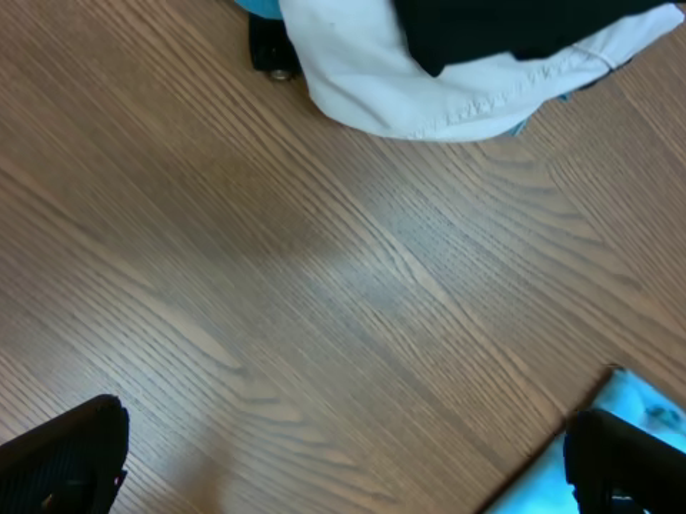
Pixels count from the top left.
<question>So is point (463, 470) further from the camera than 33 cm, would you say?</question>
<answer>Yes</answer>
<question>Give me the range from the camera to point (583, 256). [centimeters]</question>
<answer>38.6</answer>
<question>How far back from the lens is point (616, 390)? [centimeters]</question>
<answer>39.5</answer>
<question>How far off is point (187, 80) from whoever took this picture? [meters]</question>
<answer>0.347</answer>
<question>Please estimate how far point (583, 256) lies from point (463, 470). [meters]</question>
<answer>0.214</answer>
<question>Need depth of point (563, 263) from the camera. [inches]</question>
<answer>15.2</answer>
